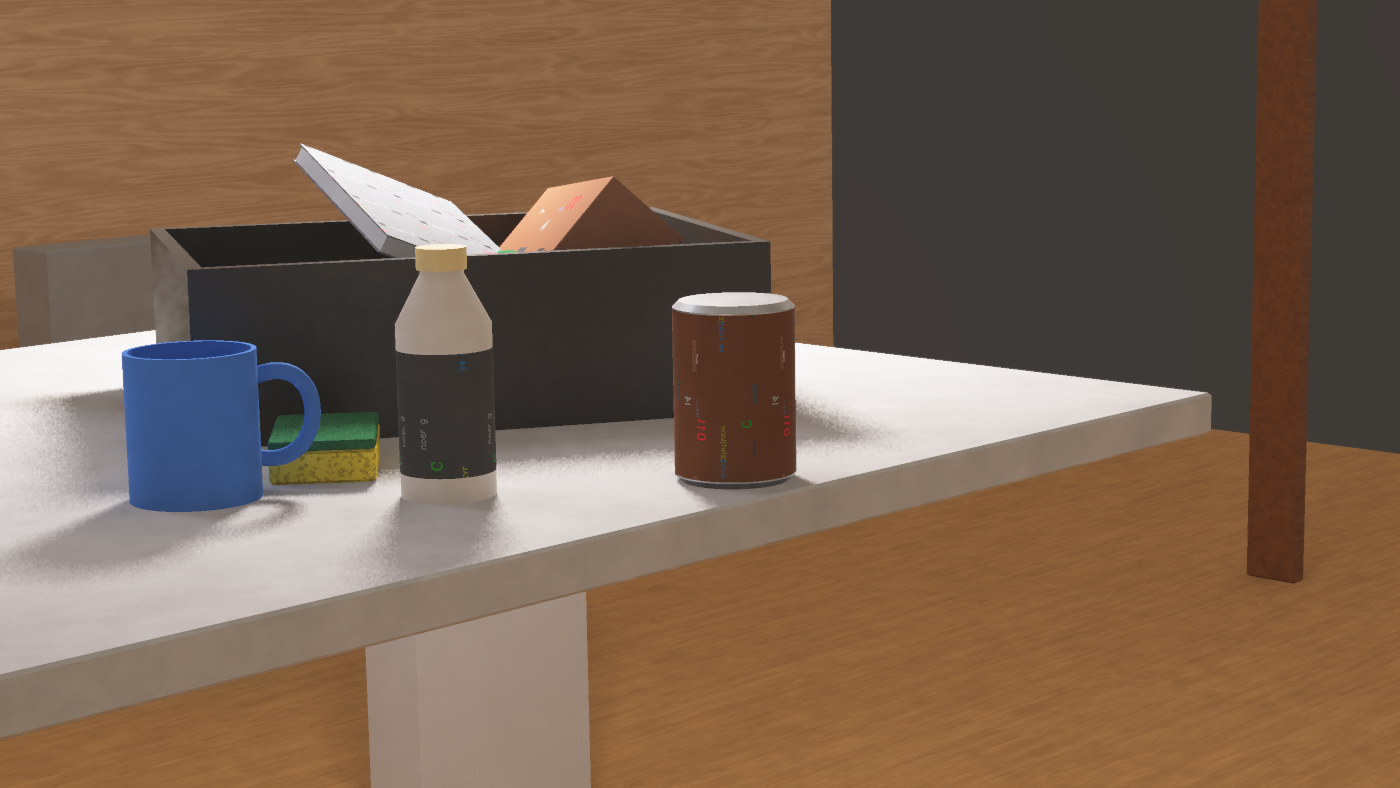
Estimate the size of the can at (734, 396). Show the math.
Physical span ≈ 11.7 cm
Edge pixels: (733, 292), (735, 488)
Span in pixels = √((735 - 733)² + (488 - 292)²) = 196 px
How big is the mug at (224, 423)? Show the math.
Physical span ≈ 11.4 cm
Edge pixels: (126, 429), (319, 419)
Span in pixels = √((319 - 126)² + (429 - 419)²) = 193 px
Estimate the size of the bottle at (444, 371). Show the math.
Physical span ≈ 15.1 cm
Edge pixels: (440, 244), (449, 503)
Span in pixels = √((449 - 440)² + (503 - 244)²) = 259 px
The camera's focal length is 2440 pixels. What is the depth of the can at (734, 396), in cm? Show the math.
Distance from the camera = focal length · physical span / span in pixels = 2440 · 11.7 / 196 = 145.7 cm
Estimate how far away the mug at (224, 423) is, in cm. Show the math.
Distance from the camera = focal length · physical span / span in pixels = 2440 · 11.4 / 193 = 144.1 cm
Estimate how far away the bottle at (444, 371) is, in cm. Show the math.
Distance from the camera = focal length · physical span / span in pixels = 2440 · 15.1 / 259 = 142.3 cm
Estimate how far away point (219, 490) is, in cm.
141.9
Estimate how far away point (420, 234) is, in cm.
170.3
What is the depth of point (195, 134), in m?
5.14
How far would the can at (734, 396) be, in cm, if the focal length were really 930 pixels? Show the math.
Distance from the camera = focal length · physical span / span in pixels = 930 · 11.7 / 196 = 55.5 cm
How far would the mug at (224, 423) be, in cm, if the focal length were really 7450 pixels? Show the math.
Distance from the camera = focal length · physical span / span in pixels = 7450 · 11.4 / 193 = 440.1 cm
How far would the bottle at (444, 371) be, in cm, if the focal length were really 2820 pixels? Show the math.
Distance from the camera = focal length · physical span / span in pixels = 2820 · 15.1 / 259 = 164.4 cm
